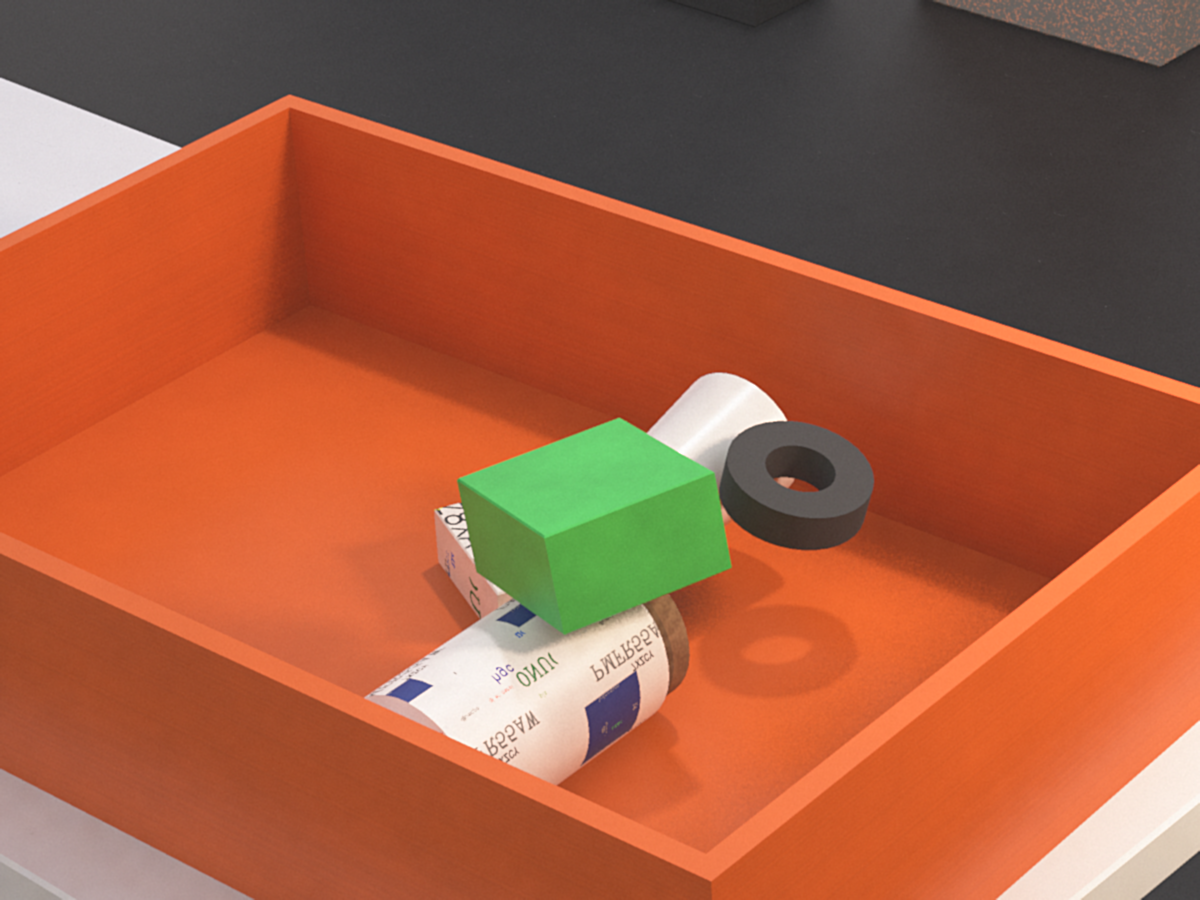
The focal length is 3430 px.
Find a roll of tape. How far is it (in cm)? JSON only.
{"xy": [787, 507], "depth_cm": 149.9}
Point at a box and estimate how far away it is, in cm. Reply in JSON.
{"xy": [594, 524], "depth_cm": 140.5}
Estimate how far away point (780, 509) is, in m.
1.50
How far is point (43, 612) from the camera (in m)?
1.42
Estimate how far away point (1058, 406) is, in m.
1.53
